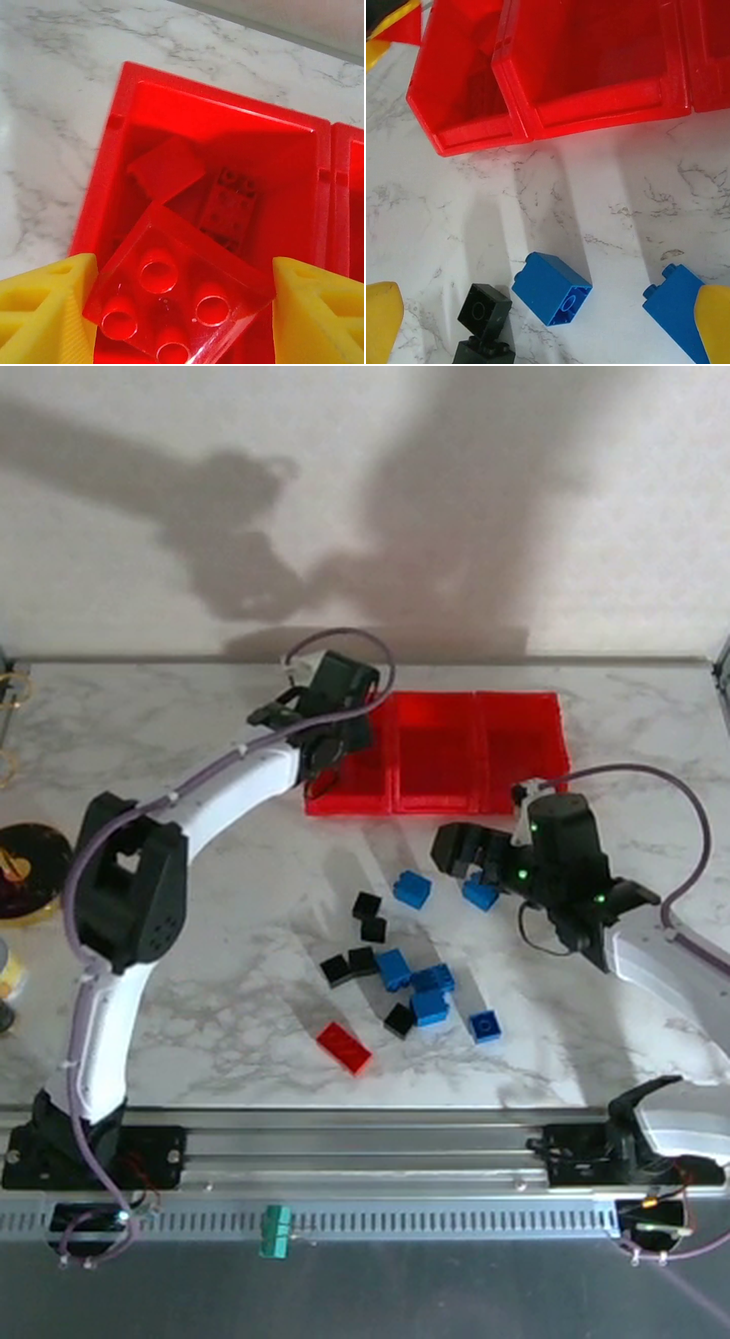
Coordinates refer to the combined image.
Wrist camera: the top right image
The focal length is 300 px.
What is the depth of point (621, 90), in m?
0.195
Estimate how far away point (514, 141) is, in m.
0.258
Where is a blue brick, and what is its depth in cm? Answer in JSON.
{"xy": [552, 287], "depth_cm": 19.3}
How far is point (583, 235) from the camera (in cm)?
22.8
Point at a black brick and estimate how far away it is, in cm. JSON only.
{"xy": [485, 307], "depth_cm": 22.8}
